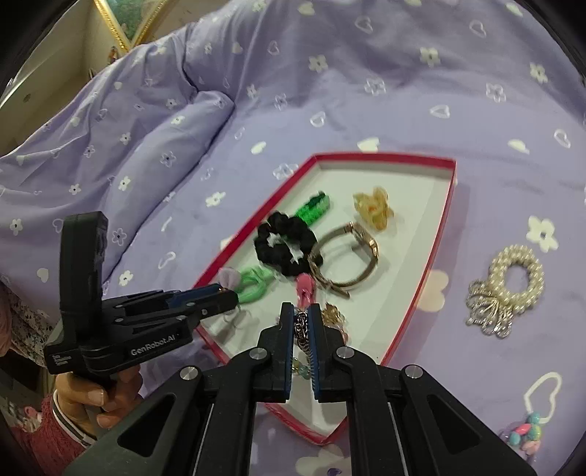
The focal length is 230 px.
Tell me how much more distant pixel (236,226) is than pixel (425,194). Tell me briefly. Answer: 10.3 cm.
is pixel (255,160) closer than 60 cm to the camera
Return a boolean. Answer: True
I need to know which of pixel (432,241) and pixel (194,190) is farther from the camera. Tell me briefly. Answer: pixel (194,190)
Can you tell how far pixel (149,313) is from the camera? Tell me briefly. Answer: Somewhere near 13.7 cm.
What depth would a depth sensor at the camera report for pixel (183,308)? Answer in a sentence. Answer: I'd estimate 15.3 cm.
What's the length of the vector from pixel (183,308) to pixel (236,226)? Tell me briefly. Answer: approx 18.4 cm
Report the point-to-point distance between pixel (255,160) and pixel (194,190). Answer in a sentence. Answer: My estimate is 16.7 cm.
